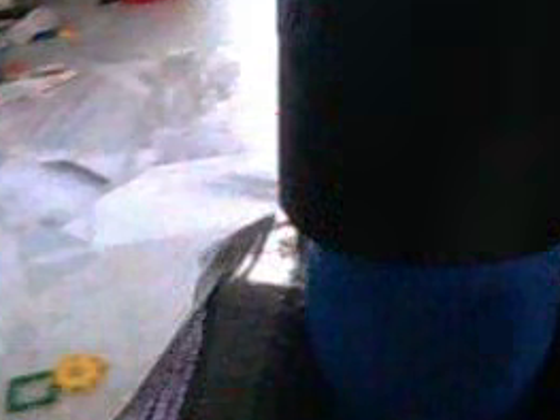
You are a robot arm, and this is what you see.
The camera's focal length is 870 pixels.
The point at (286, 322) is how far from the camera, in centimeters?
6.9 centimeters.
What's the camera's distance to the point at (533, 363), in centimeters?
6.6 centimeters.
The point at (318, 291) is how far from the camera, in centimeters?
6.7 centimeters.
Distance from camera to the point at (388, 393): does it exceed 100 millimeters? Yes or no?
No.
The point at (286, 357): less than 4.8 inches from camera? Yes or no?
Yes.
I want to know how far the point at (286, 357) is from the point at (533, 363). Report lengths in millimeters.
19 millimeters.
